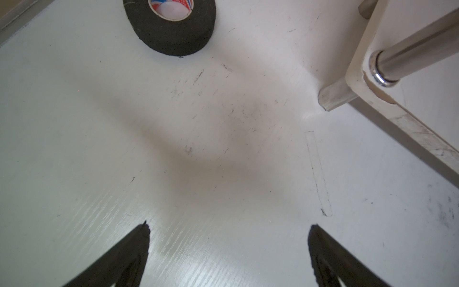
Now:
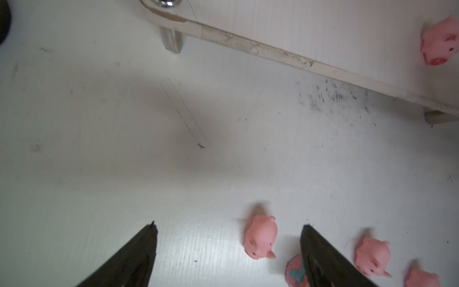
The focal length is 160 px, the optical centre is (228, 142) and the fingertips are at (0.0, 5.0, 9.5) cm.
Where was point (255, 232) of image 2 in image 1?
out of view
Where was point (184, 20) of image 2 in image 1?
[393, 102]
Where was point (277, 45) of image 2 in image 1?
out of view
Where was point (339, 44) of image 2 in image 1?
out of view
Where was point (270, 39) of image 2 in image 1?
out of view
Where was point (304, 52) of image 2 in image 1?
out of view
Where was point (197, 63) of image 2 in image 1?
[342, 126]
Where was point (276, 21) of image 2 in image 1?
out of view
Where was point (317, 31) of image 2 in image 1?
out of view
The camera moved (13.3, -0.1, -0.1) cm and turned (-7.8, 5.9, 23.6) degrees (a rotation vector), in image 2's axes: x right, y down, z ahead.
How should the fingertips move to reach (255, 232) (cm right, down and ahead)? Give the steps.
Same point in image 1: out of view, so can't triangulate
Depth ≈ 17.6 cm
Right of the camera ≈ 2.9 cm
Down from the camera ≈ 9.2 cm
From the fingertips = (right, down, depth) - fingertips = (2.9, 9.2, 17.6) - (0.0, 5.0, 9.5) = (2.9, 4.2, 8.1) cm
Between the fingers? no
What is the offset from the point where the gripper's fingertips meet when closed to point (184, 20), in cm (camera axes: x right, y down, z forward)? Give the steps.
Same point in image 1: (393, 102)
Lens distortion: small
Corrected for the turn = (393, 102) rotated by (7.8, -5.9, -23.6) degrees = (340, 24)
Shift in x = 340 - 184 = 156 px
Pixels from centre = 340 - 228 = 112 px
Depth = (focal length · move right - pixels from centre · move ahead) / shift = (160 · 13.3 - 112 · (-0.1)) / 156 = (2128 - (-11.2)) / 156 = 2139.2 / 156 = 13.7 cm
Right of the camera ≈ -3.8 cm
Down from the camera ≈ -9.8 cm
From the fingertips = (right, down, depth) - fingertips = (-3.8, -9.8, 13.7) - (0.0, 5.0, 9.5) = (-3.8, -14.8, 4.2) cm
Between the fingers? no
